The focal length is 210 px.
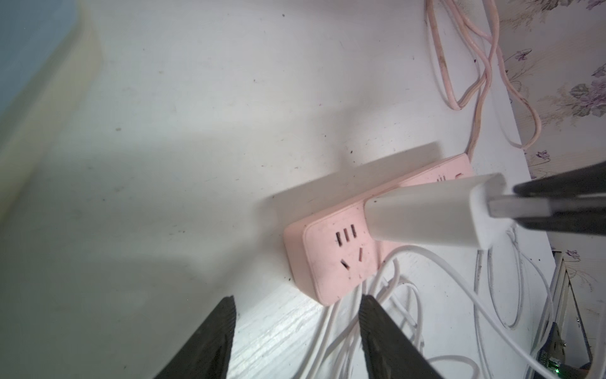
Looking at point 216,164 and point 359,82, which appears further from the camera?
point 359,82

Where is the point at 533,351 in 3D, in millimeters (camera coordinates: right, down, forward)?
(369, 243, 334)

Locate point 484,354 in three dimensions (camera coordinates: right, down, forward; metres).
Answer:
(0.219, 0.185, 0.250)

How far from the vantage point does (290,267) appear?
0.443ft

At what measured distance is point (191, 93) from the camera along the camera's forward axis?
118 millimetres

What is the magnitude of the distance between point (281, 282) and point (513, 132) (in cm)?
56.6

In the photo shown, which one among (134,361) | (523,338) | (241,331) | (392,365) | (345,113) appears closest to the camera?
(392,365)

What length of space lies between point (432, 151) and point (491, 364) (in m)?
0.253

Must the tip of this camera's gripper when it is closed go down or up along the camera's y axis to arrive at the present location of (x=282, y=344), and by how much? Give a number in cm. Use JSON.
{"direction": "down", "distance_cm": 3.7}

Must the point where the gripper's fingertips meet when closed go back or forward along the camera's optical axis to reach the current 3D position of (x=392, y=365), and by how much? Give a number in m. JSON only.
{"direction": "back", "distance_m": 0.030}

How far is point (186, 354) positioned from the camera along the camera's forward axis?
0.064 m

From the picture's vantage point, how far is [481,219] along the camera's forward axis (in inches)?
3.56

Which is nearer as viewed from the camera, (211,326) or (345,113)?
(211,326)

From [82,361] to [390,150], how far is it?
9.17 inches

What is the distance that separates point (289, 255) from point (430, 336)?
6.98 inches

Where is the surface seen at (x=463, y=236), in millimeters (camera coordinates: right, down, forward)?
(72, 20, 93)

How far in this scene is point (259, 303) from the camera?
122 mm

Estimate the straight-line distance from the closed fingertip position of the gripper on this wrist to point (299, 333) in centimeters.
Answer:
5.2

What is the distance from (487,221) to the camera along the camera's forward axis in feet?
0.303

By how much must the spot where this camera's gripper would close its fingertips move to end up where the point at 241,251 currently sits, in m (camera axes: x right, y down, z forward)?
(-0.033, -0.016, 0.026)

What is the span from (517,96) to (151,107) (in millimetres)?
636

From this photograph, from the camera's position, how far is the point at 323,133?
0.164m

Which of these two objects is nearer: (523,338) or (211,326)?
(211,326)

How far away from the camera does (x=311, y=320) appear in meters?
0.138

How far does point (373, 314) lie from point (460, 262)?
0.774 ft

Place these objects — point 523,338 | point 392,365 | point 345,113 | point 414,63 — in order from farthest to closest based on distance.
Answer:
point 523,338 > point 414,63 > point 345,113 > point 392,365

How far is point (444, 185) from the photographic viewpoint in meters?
0.106
